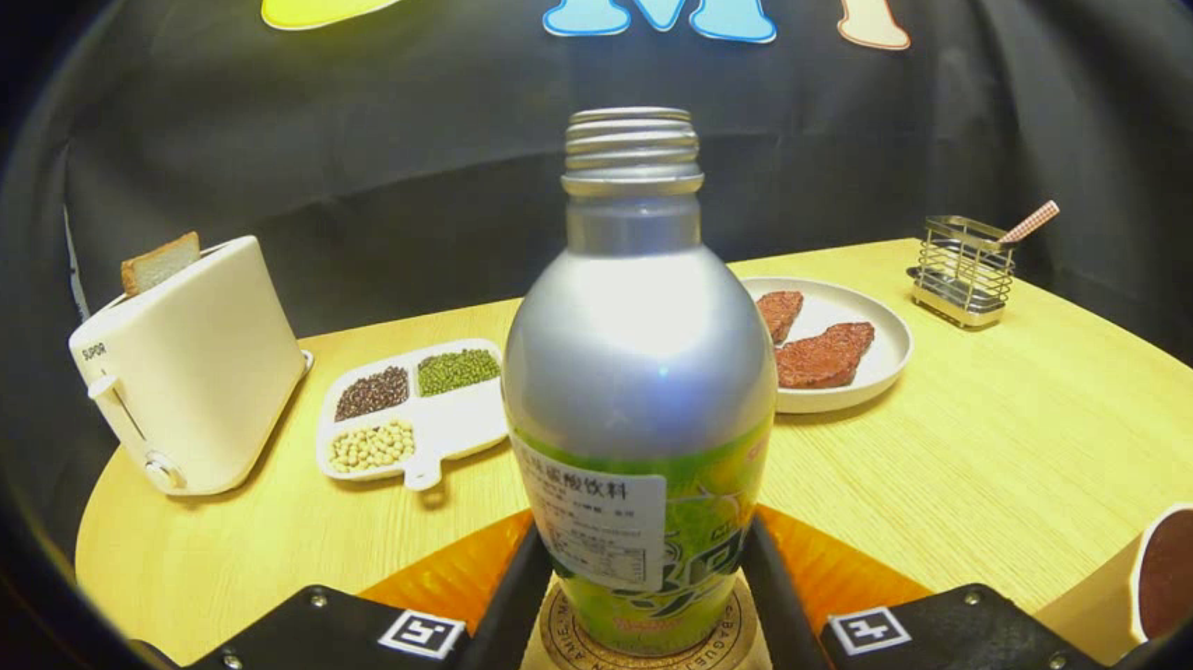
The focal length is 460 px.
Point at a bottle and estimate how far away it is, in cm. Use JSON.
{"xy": [638, 348], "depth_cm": 8.0}
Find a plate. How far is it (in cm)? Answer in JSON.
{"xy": [837, 304], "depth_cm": 40.7}
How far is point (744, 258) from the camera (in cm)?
66.3
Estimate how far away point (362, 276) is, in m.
0.47
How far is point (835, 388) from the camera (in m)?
0.29
